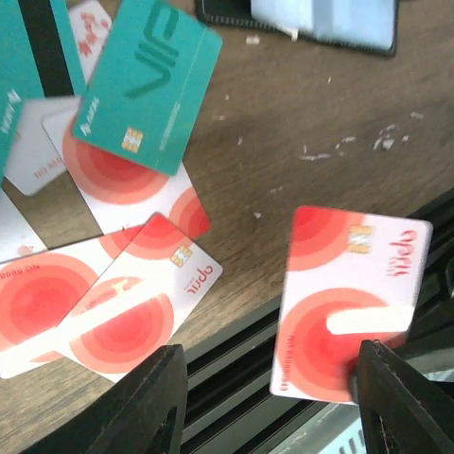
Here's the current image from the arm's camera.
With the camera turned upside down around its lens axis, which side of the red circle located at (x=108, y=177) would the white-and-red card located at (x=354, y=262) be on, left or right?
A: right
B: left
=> B
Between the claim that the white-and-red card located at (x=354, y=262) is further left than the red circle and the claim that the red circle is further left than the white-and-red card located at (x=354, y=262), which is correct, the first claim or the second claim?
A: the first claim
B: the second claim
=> B
